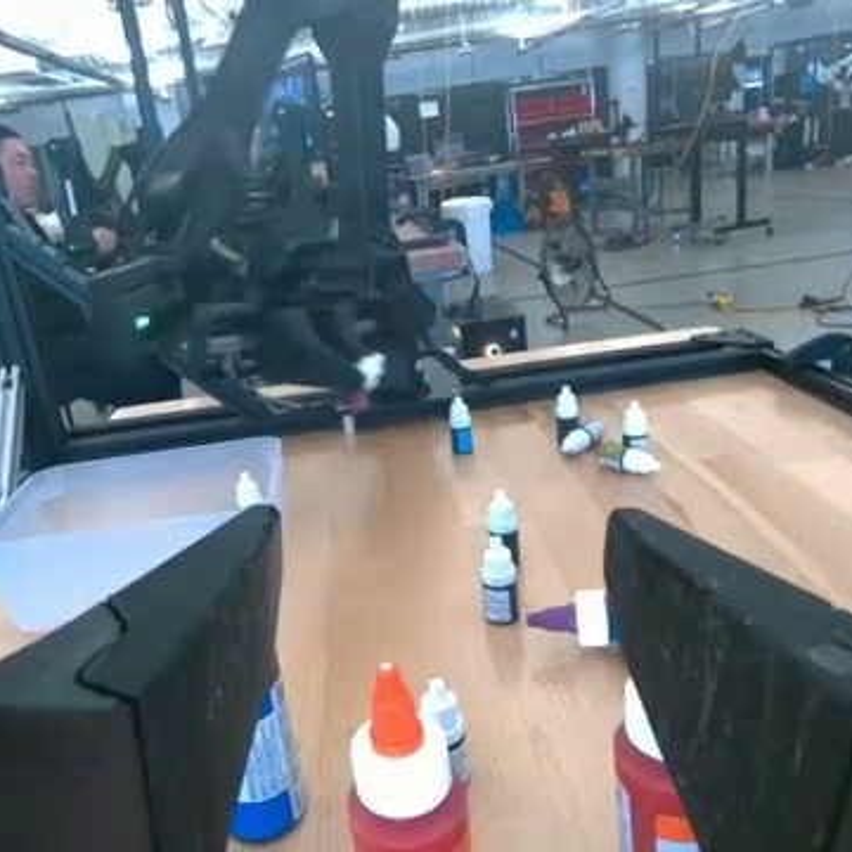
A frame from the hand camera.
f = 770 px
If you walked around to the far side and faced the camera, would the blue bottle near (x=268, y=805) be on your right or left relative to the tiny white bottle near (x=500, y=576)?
right

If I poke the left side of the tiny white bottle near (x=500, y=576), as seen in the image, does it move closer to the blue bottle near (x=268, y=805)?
no

